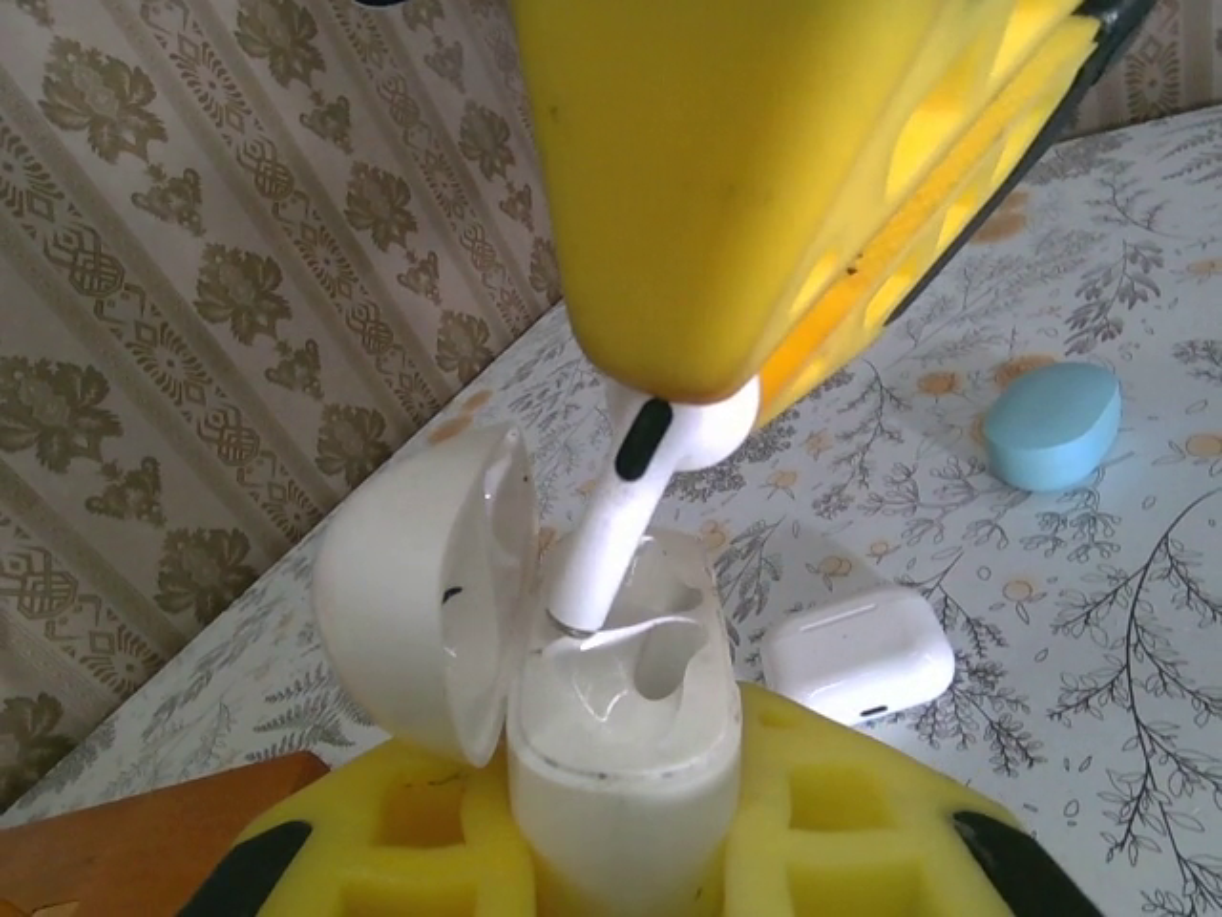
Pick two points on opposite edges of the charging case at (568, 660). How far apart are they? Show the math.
Actual span: about 3.2 cm
Edge pixels: (462, 761), (697, 539)
Apparent span = sqrt((697 - 462)^2 + (761 - 539)^2) = 323 px
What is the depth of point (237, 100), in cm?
51.9
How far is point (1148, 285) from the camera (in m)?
0.36
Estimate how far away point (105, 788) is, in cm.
38.8
